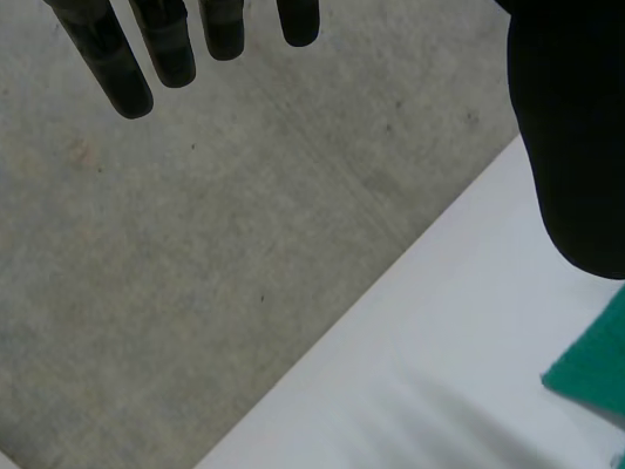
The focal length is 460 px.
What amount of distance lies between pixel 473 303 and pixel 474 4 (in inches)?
20.51

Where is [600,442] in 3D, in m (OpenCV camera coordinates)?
(0.152, 0.110, 0.244)

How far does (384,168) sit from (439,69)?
0.592ft

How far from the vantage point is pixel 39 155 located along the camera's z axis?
22.91 inches

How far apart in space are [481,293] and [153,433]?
1.531 feet

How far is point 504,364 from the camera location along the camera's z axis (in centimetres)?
34.2

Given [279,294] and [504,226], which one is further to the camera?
[279,294]

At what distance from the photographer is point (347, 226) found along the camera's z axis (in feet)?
2.215

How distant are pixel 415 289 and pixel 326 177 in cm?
21.1

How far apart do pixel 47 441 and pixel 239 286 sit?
31.1cm

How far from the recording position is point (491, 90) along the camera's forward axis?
2.371ft

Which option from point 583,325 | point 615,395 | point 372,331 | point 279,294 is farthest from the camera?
point 279,294

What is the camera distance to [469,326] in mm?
412

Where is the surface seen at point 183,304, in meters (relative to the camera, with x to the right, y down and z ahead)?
(-0.175, 0.094, 0.626)

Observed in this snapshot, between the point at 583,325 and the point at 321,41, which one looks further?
the point at 321,41

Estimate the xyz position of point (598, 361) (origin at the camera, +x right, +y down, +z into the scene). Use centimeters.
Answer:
(17.4, 7.8, 28.1)

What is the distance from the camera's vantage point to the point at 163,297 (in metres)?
0.620

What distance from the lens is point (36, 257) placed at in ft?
1.918

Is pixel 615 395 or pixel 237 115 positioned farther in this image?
pixel 237 115

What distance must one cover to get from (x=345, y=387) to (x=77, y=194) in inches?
16.29

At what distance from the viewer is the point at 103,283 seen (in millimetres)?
603

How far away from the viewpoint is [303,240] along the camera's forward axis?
66.1 cm

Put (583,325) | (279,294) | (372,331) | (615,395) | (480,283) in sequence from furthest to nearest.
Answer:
(279,294) > (372,331) > (480,283) > (583,325) > (615,395)
